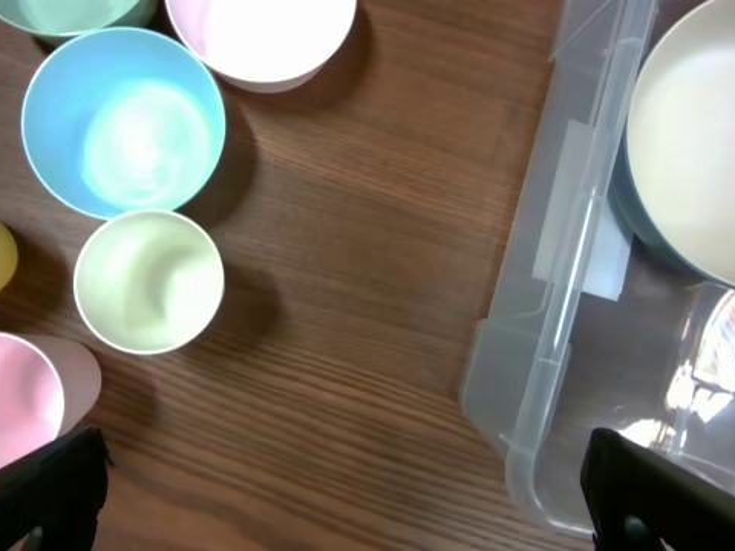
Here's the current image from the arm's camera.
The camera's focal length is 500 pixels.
Q: tool tip to the small bowl at <124, 109>, distance please
A. 33 centimeters
B. 54 centimeters
A: A
Q: can u tell if the container at <686, 361> is left or right of gripper
A. left
B. right
A: B
Q: Must the end effector translate rightward to align with the cup at <149, 267>?
A. No
B. Yes
A: A
Q: If we only count the gripper's forward direction, how far is the cup at <149, 267> from the fingertips?
A. 49 centimeters
B. 105 centimeters
C. 23 centimeters
D. 224 centimeters
A: C
